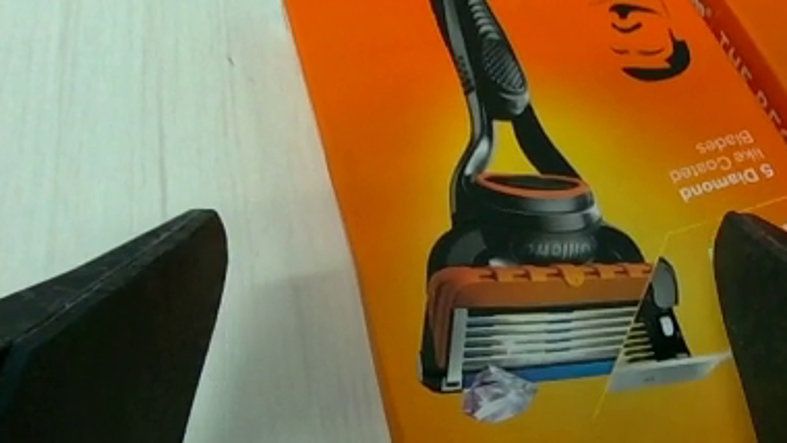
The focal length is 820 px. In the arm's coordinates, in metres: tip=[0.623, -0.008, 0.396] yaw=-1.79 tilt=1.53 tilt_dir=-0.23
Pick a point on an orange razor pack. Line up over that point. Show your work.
Orange razor pack: at (545, 292)
Spot straight below the gripper: (451, 241)
Gap right in the picture ≈ 0.017 m
Gap up in the picture ≈ -0.009 m
Picture right, in the arm's axes = (cos(yaw), sin(yaw)) = (cos(-1.79), sin(-1.79)) = (-0.217, -0.976)
Picture up, in the arm's axes = (-sin(yaw), cos(yaw)) = (0.976, -0.217)
Move = gap right × picture right + gap up × picture up = 0.017 × (-0.217, -0.976) + (-0.009) × (0.976, -0.217) = (-0.012, -0.015) m
Goal = tip + move = (0.623, -0.008) + (-0.012, -0.015) = (0.611, -0.023) m
Length of the move = √((-0.012)² + (-0.015)²) = 0.019 m
Already lined up (within 0.02 m)? 0.019 < 0.02, so yes
